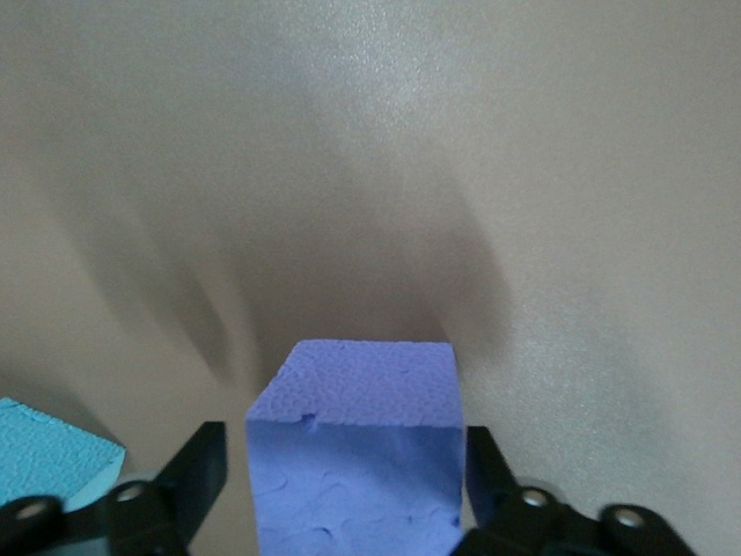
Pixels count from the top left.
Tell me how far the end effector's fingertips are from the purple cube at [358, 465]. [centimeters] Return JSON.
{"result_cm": 4.7}
